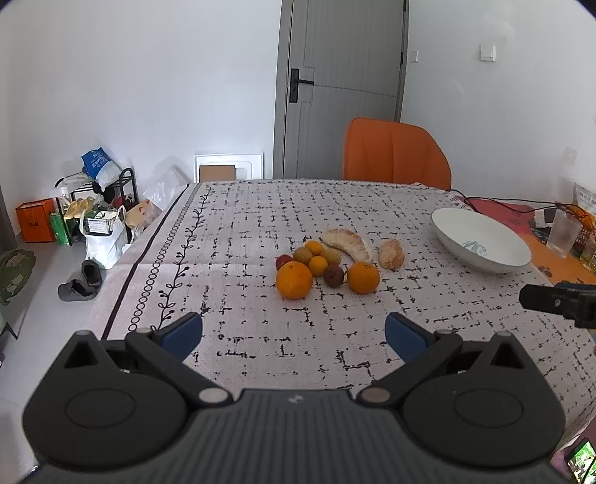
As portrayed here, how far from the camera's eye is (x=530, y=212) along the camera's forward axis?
64.5cm

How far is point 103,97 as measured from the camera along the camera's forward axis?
136.8 cm

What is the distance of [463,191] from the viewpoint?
4.034ft

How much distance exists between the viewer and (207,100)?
1550 mm

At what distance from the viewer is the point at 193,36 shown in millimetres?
1295

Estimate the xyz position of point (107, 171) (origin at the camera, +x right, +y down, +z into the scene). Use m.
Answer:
(-1.265, -0.520, 1.489)

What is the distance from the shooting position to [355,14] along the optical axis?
1333 mm

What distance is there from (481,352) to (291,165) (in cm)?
189.1

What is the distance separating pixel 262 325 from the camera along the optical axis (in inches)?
10.68

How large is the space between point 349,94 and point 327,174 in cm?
59.8

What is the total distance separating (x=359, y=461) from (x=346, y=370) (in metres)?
0.206

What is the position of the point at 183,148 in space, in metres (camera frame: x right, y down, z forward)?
(-0.769, -0.684, 1.693)

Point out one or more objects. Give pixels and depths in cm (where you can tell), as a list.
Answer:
- white bowl (481, 240): 45.4 cm
- patterned cloth (261, 335): 25.9 cm
- orange chair (395, 155): 96.7 cm
- dark lychee (332, 276): 32.5 cm
- glass (564, 236)

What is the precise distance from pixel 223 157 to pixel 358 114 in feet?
3.200

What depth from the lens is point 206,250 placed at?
377mm

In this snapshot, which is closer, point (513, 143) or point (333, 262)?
point (333, 262)

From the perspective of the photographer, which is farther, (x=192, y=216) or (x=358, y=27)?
(x=358, y=27)

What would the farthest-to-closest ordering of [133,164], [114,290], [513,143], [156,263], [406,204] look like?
[133,164] → [513,143] → [406,204] → [156,263] → [114,290]
